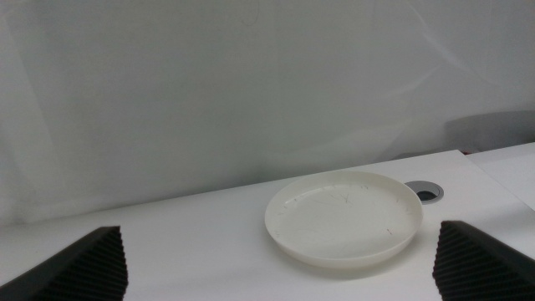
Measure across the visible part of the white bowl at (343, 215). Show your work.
Physical span ≈ 17.6 cm
Edges: (265, 220), (422, 220)
Span in the image = 422 - 265 = 157 px
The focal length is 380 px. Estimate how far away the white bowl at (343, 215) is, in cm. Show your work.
Depth = focal length * physical span / span in the image = 380 * 17.6 / 157 = 42.6 cm
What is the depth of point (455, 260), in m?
0.11
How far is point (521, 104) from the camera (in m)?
0.62
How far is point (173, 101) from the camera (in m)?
0.54
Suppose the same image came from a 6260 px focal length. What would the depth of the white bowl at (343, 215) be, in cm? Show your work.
Depth = focal length * physical span / span in the image = 6260 * 17.6 / 157 = 701.8 cm
